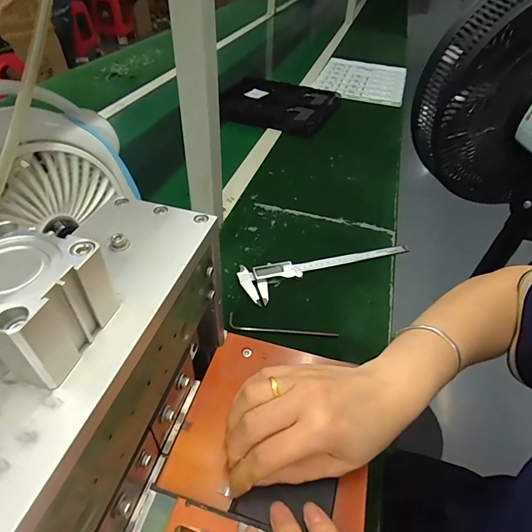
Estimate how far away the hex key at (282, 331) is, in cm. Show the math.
Edges: (229, 315), (337, 338)
Actual size ≈ 14.7 cm
Size in pixels = √((337 - 229)² + (338 - 315)²) = 110 px
Focal length ≈ 360 px
Depth = focal length × actual size / size in pixels = 360 × 14.7 / 110 = 48.1 cm
